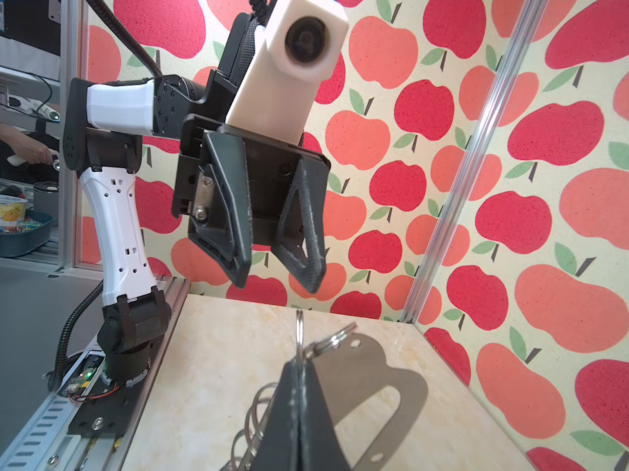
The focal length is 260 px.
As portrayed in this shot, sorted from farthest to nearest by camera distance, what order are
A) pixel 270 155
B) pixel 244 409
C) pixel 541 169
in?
1. pixel 541 169
2. pixel 244 409
3. pixel 270 155

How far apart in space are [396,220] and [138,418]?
751mm

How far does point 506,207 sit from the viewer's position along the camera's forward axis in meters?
0.717

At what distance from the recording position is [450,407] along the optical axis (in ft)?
2.015

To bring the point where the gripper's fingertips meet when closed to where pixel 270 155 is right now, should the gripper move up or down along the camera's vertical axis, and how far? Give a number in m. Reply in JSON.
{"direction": "up", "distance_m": 0.094}

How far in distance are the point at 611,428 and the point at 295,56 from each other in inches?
28.99

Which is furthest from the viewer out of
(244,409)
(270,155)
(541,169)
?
(541,169)

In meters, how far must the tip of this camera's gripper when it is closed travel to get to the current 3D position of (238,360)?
0.511

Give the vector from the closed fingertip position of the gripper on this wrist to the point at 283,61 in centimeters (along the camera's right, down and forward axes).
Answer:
(-0.9, -13.1, 3.7)

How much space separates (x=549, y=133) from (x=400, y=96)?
1.153ft

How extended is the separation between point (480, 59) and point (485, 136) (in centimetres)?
19.4

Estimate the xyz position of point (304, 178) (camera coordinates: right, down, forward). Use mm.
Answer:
(-7, -32, 156)

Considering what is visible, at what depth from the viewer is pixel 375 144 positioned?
744 mm

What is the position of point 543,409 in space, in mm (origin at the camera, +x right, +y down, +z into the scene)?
(460, 329, 580)

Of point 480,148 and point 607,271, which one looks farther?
point 480,148

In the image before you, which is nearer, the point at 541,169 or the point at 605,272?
the point at 605,272

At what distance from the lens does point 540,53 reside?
70.1 centimetres

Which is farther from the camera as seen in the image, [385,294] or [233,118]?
[385,294]

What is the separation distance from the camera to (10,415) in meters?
0.339

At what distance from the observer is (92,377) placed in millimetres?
408

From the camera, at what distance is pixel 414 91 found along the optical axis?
2.373 feet

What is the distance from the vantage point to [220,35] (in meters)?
0.575

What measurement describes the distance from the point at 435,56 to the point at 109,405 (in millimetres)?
983

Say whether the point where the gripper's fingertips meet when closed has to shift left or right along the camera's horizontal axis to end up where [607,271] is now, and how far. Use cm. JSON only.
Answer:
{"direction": "right", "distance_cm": 54.5}

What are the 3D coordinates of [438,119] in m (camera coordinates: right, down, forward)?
(0.350, -0.311, 0.767)

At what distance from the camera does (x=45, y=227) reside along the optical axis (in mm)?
665

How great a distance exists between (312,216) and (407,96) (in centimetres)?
72.3
